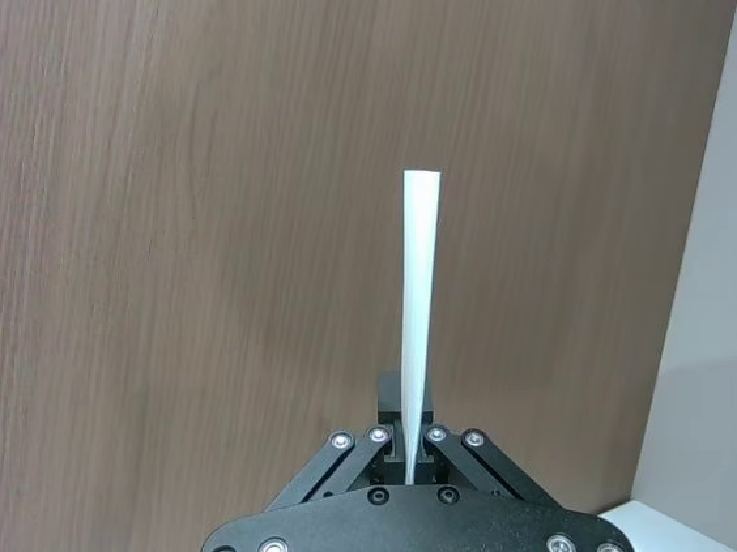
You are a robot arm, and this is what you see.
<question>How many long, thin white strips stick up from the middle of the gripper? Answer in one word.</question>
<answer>One</answer>
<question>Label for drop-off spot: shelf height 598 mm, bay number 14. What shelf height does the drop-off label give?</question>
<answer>598 mm</answer>
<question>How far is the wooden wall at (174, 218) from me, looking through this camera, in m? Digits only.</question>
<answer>0.272</answer>
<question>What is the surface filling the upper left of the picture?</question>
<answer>It is a brown surface with a wood-grain pattern.</answer>
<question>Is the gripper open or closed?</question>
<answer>The gripper is nearly closed, with its jaws close together.</answer>
